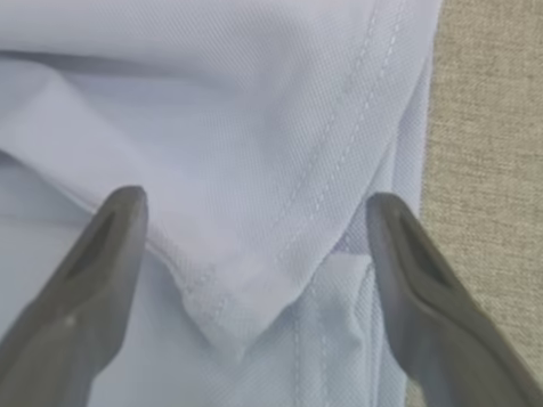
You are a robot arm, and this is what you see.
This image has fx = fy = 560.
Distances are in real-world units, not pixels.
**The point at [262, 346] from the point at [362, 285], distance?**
The distance is about 1.1 inches.

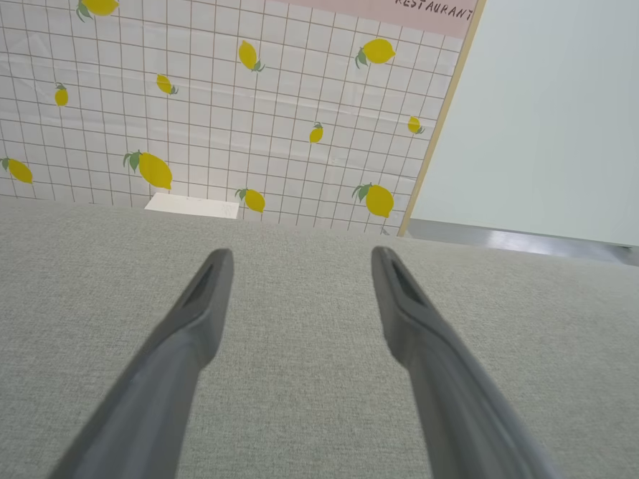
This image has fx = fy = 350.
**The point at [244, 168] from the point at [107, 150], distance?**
The distance is about 13.1 inches.

